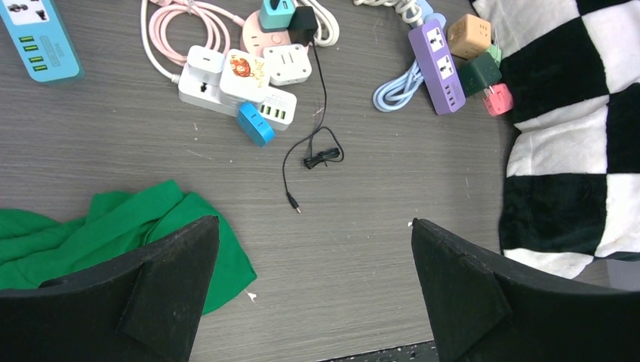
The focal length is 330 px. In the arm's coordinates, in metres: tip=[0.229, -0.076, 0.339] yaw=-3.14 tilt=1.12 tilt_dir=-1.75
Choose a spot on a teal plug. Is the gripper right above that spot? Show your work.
Teal plug: at (278, 18)
Going straight down, the gripper lands at: (234, 242)
Offset right in the image ≈ 0.035 m
Offset up in the image ≈ 0.305 m
Image right, in the arm's axes = (cos(yaw), sin(yaw)) = (cos(-3.14), sin(-3.14)) = (-1.000, -0.002)
Image up, in the arm's axes = (-sin(yaw), cos(yaw)) = (0.002, -1.000)
Move = offset right × image right + offset up × image up = 0.035 × (-1.000, -0.002) + 0.305 × (0.002, -1.000) = (-0.034, -0.305) m
Goal = tip + move = (0.229, -0.076) + (-0.034, -0.305) = (0.195, -0.381) m
Distance to move = √((-0.034)² + (-0.305)²) = 0.307 m
Lined up (within 0.02 m)? 0.307 ≥ 0.02, so no
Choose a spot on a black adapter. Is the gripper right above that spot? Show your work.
Black adapter: at (303, 26)
Going straight down, the gripper lands at: (234, 242)
Offset right in the image ≈ 0.067 m
Offset up in the image ≈ 0.294 m
Image right, in the arm's axes = (cos(yaw), sin(yaw)) = (cos(-3.14), sin(-3.14)) = (-1.000, -0.002)
Image up, in the arm's axes = (-sin(yaw), cos(yaw)) = (0.002, -1.000)
Move = offset right × image right + offset up × image up = 0.067 × (-1.000, -0.002) + 0.294 × (0.002, -1.000) = (-0.066, -0.294) m
Goal = tip + move = (0.229, -0.076) + (-0.066, -0.294) = (0.163, -0.370) m
Distance to move = √((-0.066)² + (-0.294)²) = 0.301 m
Lined up (within 0.02 m)? 0.301 ≥ 0.02, so no
